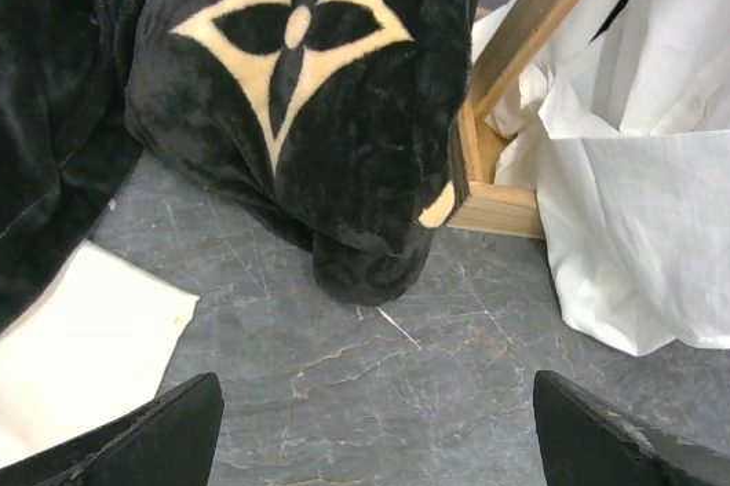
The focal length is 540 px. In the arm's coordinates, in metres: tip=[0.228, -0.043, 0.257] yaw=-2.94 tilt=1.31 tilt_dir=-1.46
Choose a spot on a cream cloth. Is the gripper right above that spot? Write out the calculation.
Cream cloth: pixel (81, 360)
Spot straight below the gripper: (260, 482)
Gap right in the picture ≈ -0.123 m
Gap up in the picture ≈ 0.072 m
Picture right, in the arm's axes = (cos(yaw), sin(yaw)) = (cos(-2.94), sin(-2.94)) = (-0.980, -0.200)
Picture up, in the arm's axes = (-sin(yaw), cos(yaw)) = (0.200, -0.980)
Move = gap right × picture right + gap up × picture up = -0.123 × (-0.980, -0.200) + 0.072 × (0.200, -0.980) = (0.135, -0.046) m
Target = tip + move = (0.228, -0.043) + (0.135, -0.046) = (0.363, -0.089) m
Length of the move = √(0.135² + (-0.046)²) = 0.143 m
Lined up (within 0.02 m)? 0.143 ≥ 0.02, so no
